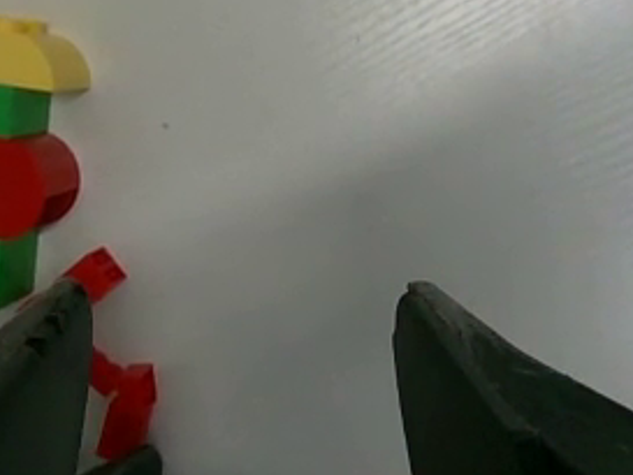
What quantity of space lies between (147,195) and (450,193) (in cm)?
11.5

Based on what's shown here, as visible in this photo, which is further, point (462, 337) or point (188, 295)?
point (188, 295)

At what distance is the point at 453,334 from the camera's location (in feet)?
0.388

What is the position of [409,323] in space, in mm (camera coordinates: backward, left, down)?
(-134, -13, 12)

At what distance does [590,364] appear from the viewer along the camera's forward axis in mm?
332

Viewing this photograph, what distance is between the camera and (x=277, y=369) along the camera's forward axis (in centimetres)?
35.3

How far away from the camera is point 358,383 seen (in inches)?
13.73

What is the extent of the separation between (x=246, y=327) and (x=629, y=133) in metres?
0.155

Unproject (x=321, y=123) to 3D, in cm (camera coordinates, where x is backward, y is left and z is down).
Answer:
(-33.2, -0.1, -4.2)

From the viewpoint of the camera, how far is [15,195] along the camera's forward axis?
0.325m

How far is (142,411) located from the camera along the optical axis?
359 mm

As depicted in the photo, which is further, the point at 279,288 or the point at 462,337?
the point at 279,288

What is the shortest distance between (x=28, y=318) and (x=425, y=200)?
224mm

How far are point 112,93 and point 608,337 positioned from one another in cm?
20.1

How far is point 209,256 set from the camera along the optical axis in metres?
0.349

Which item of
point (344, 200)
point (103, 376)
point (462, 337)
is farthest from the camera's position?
point (103, 376)

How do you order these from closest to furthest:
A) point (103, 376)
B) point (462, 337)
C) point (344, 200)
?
point (462, 337), point (344, 200), point (103, 376)

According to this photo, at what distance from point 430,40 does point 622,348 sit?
0.127 m

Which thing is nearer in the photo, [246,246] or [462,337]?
[462,337]

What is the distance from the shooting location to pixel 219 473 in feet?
1.202

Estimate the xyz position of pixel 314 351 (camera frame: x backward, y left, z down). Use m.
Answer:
(-0.349, 0.001, 0.042)

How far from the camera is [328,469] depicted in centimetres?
35.8

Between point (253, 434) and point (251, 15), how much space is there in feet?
0.527
